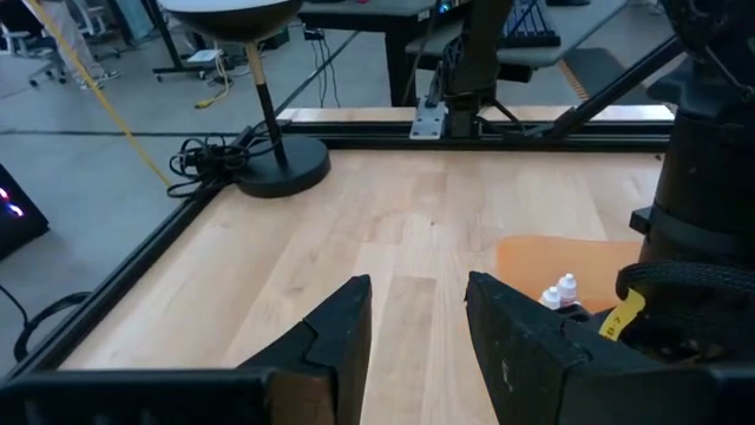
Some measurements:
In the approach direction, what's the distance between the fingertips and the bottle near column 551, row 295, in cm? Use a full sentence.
Along the gripper's pointing direction, the bottle near column 551, row 295 lies ahead of the fingertips by 19.0cm.

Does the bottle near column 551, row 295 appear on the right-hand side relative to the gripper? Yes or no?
yes

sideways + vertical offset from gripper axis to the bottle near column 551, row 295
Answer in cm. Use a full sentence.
Aligning the claw with the bottle near column 551, row 295 in the gripper's own frame takes 13.7cm to the right and 12.1cm down.

